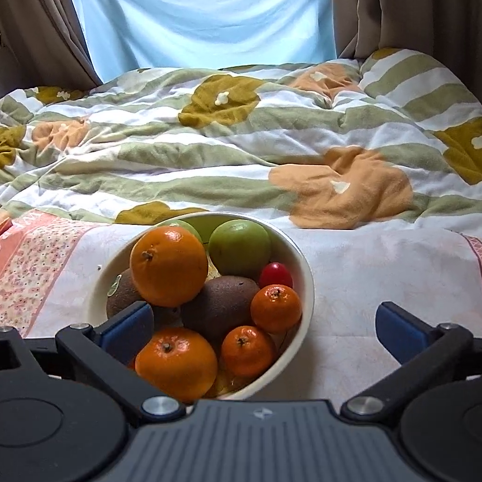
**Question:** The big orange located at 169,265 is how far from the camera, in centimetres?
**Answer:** 23.7 cm

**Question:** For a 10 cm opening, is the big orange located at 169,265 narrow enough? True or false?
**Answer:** true

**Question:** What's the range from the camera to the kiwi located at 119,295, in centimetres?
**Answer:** 26.9 cm

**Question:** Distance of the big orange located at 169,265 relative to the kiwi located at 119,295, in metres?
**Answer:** 0.070 m

